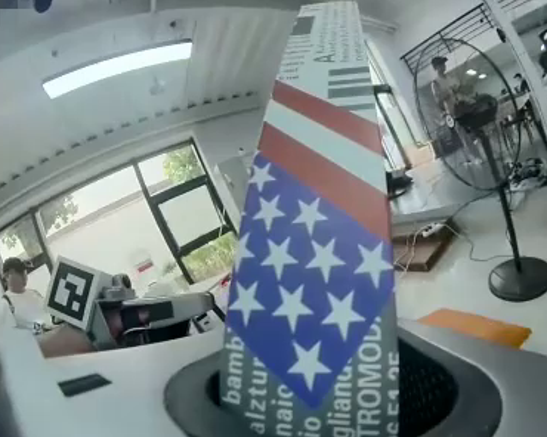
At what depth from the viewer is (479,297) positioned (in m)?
0.95

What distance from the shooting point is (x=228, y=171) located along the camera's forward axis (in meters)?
2.93

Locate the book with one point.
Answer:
(306, 273)

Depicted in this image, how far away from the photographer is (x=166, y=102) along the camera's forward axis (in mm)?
2786

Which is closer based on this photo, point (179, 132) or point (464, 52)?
point (464, 52)

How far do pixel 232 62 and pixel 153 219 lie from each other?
2397 mm

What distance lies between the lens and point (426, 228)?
1.74m

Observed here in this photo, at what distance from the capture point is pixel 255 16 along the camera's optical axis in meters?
1.84

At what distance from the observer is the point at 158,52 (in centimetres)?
150.9

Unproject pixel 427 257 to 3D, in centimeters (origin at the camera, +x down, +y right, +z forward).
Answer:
(34.3, 124.3, 153.4)

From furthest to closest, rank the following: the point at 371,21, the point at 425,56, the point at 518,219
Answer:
the point at 371,21 → the point at 518,219 → the point at 425,56

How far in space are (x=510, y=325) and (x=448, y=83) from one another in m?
1.10

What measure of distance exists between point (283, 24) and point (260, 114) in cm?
172.8

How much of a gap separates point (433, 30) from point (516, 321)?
7829mm

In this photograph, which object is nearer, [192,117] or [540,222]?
[540,222]

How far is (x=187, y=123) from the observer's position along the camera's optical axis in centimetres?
317.6

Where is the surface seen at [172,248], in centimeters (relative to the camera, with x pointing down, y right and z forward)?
(44.4, -149.8, 331.5)

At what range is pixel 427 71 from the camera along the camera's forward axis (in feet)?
2.70
